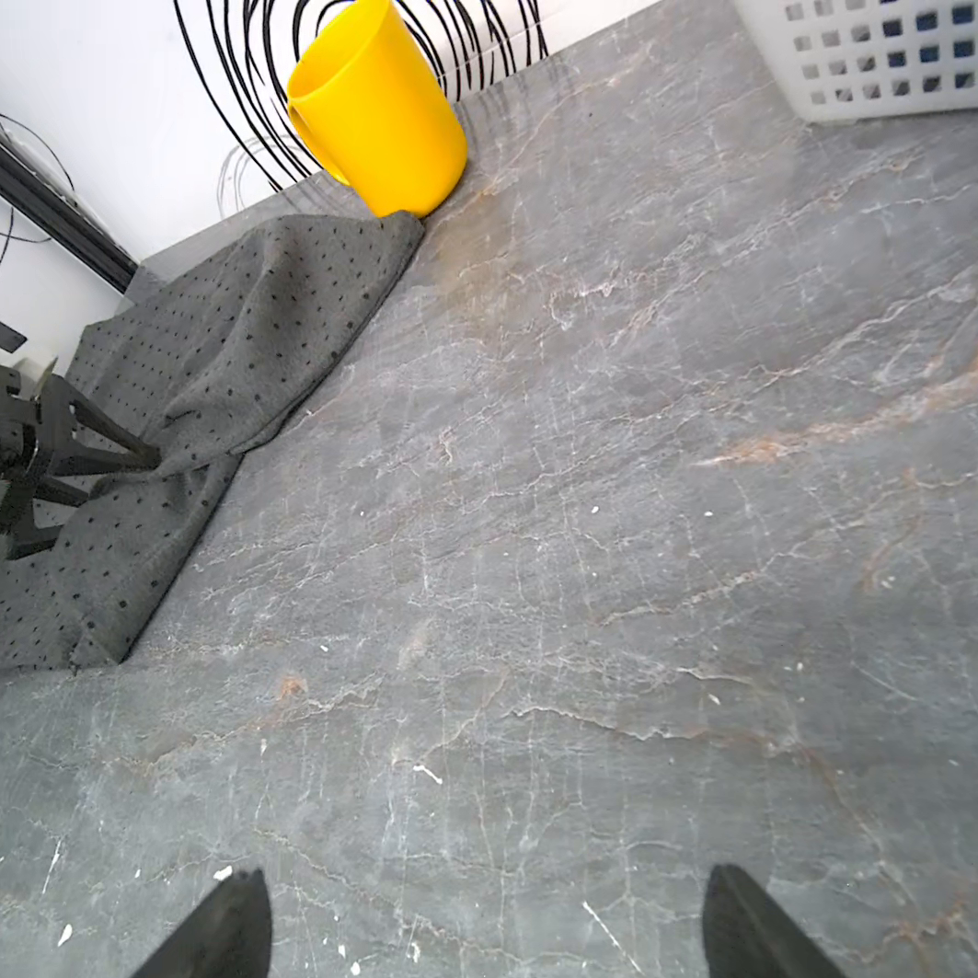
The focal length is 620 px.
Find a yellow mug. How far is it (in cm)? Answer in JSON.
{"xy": [368, 109], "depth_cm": 37.4}
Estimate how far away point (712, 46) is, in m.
0.36
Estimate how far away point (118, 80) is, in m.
0.59
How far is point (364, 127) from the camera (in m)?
0.38
